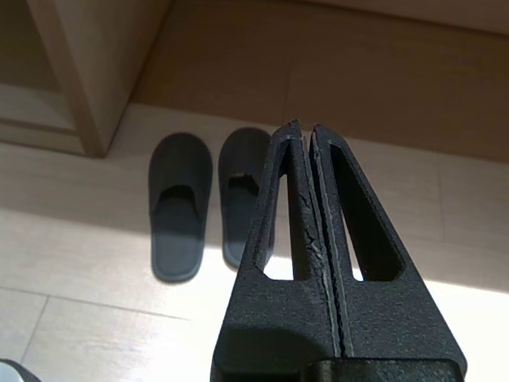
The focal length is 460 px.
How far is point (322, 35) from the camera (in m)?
1.048
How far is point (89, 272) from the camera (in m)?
0.711
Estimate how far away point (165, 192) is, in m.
0.771
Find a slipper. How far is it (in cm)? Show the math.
Pixel: (181, 158)
Opposite edges: (149, 207), (207, 207)
Size in the image = 207 - 149 = 58 px
Physical size ≈ 9.5 cm
Distance from the camera = focal length * physical size / size in the image = 460 * 9.5 / 58 = 75.3 cm
